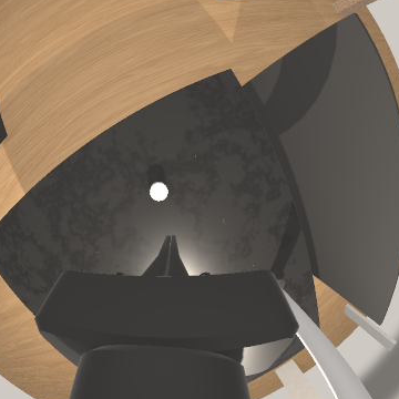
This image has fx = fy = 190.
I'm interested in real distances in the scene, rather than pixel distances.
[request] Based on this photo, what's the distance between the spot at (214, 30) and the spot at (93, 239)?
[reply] ~138.4 cm.
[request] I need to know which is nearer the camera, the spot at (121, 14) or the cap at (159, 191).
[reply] The cap at (159, 191).
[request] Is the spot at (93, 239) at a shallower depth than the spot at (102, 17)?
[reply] Yes.
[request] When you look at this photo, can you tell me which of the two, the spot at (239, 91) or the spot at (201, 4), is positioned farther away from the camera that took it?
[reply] The spot at (201, 4).
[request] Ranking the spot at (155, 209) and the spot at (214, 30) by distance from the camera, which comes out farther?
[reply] The spot at (214, 30).
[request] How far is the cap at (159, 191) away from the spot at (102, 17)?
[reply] ~137.6 cm.
